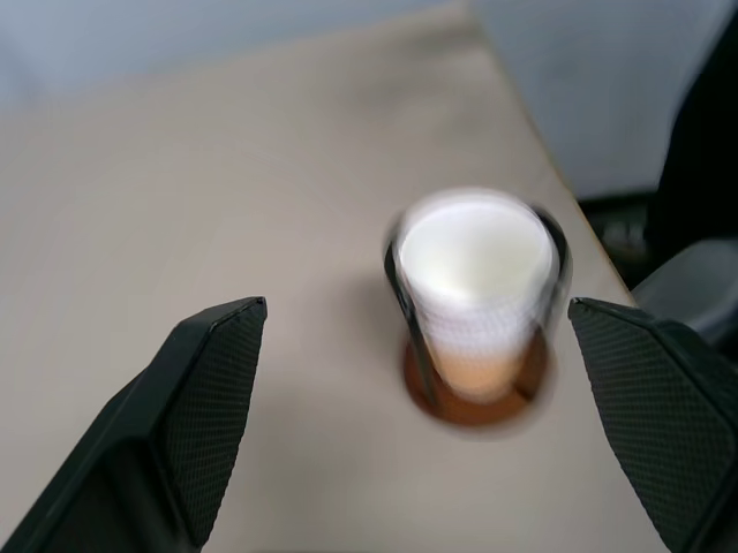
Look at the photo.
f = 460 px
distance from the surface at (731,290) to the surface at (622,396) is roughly 43.9 cm
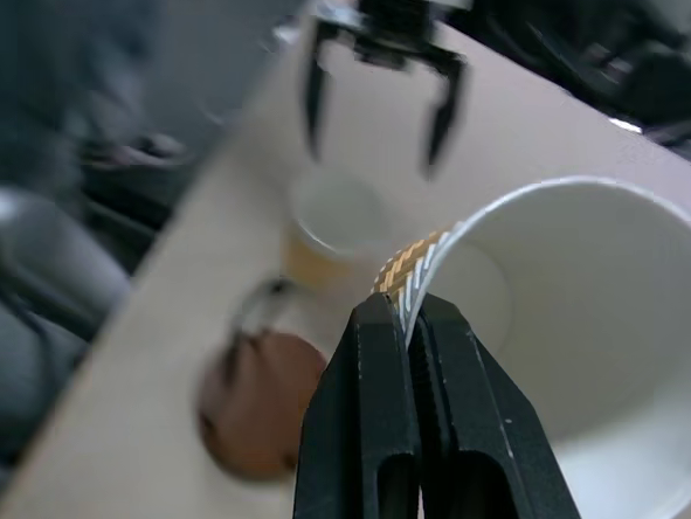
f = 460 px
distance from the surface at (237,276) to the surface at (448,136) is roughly 19.1 cm
